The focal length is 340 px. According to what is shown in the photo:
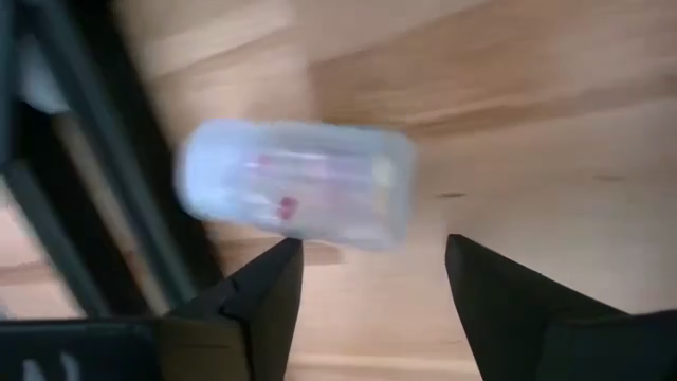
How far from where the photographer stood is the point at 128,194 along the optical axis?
0.401ft

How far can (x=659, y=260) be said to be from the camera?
0.321ft

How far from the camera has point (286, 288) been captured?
0.09 metres

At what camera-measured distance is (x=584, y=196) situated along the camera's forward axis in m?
0.10

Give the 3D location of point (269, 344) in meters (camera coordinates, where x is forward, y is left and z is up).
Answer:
(0.075, 0.016, -0.033)

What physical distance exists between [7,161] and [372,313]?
0.497 ft

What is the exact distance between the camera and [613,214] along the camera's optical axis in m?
0.10

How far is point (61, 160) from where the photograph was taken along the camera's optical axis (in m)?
0.14

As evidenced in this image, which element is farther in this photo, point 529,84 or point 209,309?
point 529,84

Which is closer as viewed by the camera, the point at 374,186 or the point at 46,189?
the point at 374,186

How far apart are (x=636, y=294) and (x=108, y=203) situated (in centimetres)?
20.1

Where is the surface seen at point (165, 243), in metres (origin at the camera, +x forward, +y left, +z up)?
(0.128, 0.066, -0.019)

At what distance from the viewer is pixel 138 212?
0.12 m

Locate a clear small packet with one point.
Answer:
(296,187)

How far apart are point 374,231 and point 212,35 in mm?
80

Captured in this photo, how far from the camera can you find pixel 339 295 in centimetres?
13.5

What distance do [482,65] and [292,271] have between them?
0.07 metres

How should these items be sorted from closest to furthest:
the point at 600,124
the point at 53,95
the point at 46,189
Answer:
the point at 600,124, the point at 53,95, the point at 46,189
